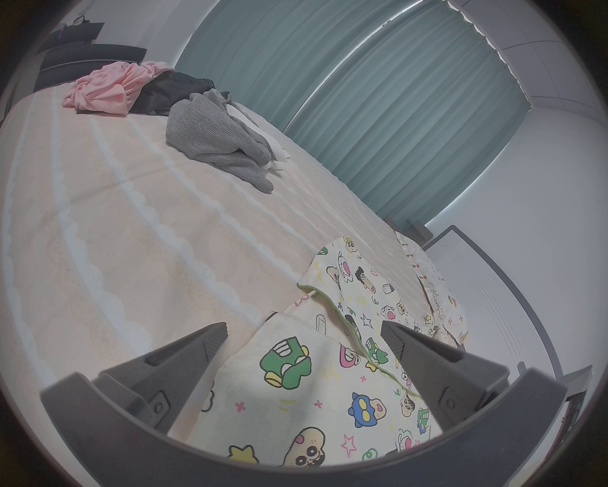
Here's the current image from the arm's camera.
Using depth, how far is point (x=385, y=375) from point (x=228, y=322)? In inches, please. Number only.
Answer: 8.7
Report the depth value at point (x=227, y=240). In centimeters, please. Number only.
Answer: 17.4
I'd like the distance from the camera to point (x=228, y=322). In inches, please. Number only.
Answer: 4.7
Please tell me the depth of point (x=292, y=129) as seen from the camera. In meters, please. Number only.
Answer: 1.249
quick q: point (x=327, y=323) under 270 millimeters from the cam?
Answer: Yep
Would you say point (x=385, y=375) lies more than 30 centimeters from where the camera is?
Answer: Nope
